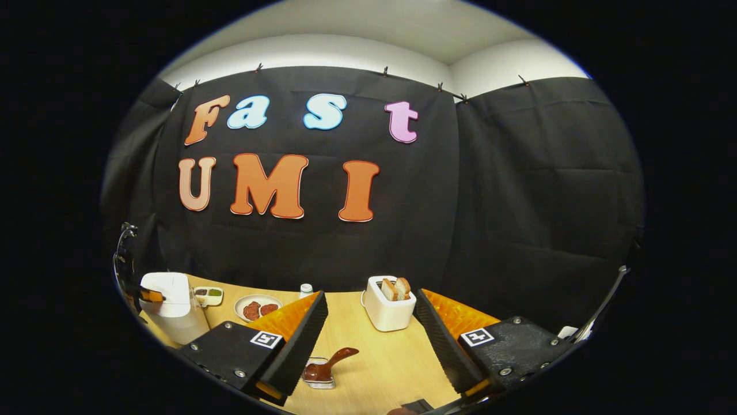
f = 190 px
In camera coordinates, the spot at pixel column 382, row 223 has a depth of 857 millimeters.
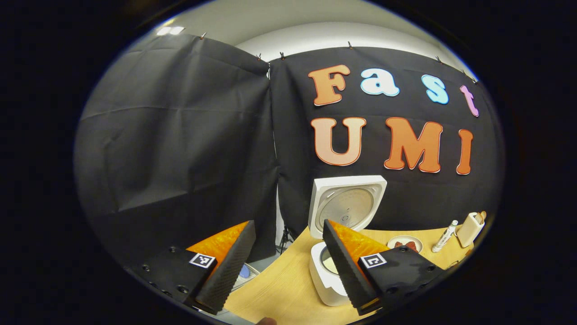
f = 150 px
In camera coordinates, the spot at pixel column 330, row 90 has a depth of 767 millimeters.
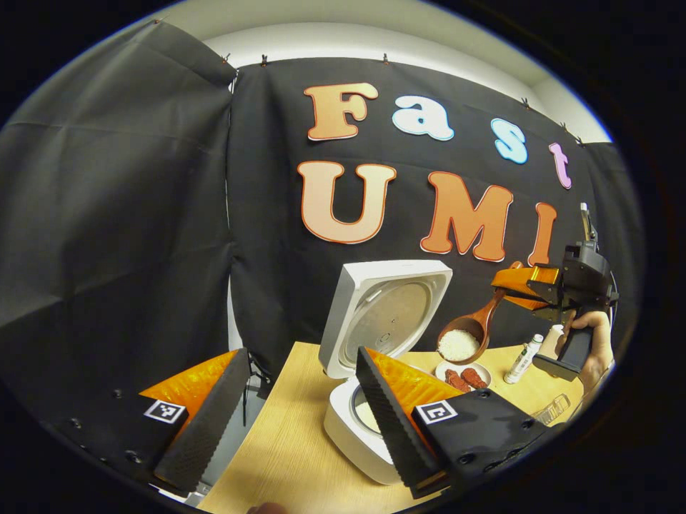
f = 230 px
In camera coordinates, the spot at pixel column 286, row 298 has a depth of 900 millimeters.
